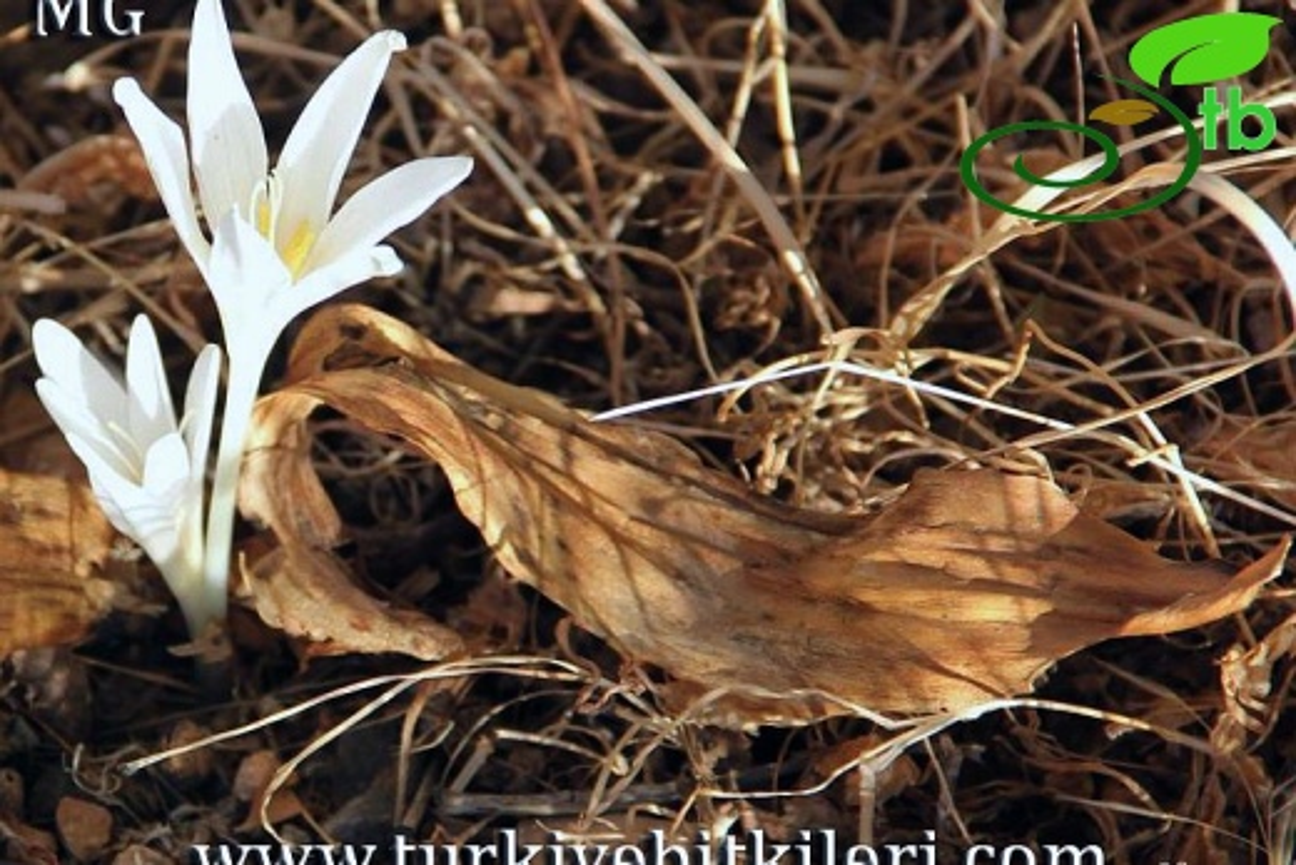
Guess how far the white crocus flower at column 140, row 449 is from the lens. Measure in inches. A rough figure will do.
approximately 16 inches

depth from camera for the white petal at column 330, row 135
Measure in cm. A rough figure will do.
approximately 39 centimetres

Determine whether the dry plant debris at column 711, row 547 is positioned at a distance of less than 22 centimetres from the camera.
nope

